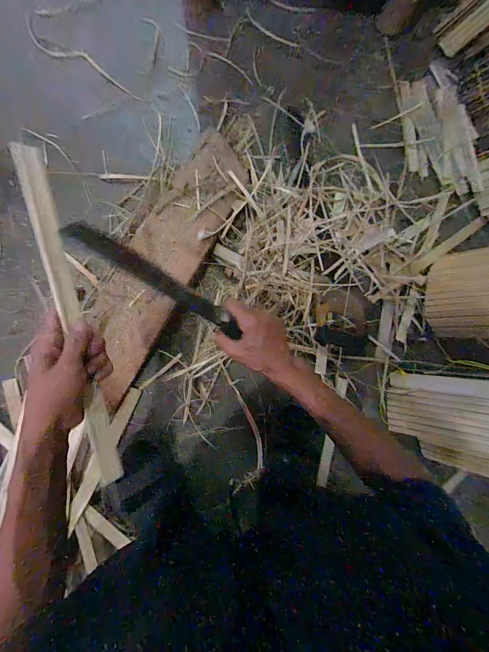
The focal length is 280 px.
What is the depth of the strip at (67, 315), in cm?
32.6
